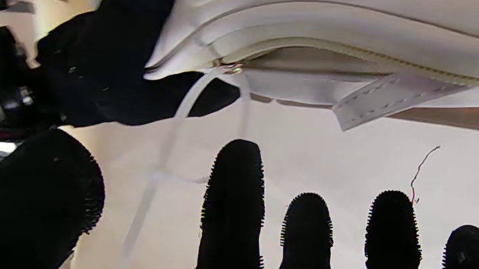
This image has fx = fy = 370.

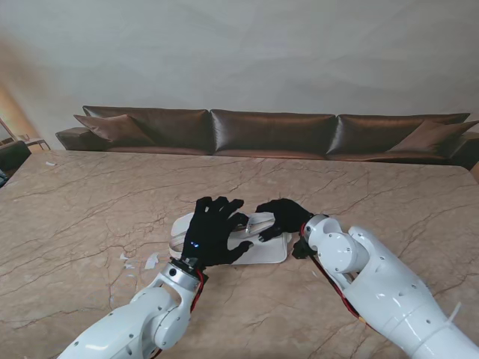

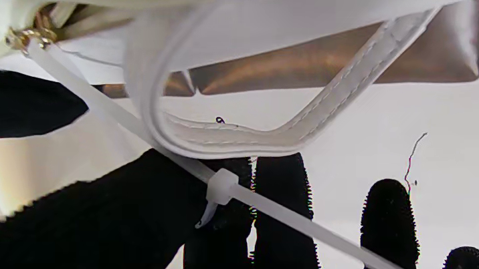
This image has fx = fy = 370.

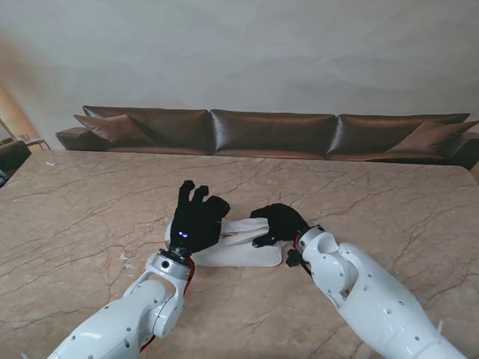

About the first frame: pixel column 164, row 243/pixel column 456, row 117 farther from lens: pixel column 164, row 243
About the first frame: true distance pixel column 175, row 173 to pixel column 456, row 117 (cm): 52
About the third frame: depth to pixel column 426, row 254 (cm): 41
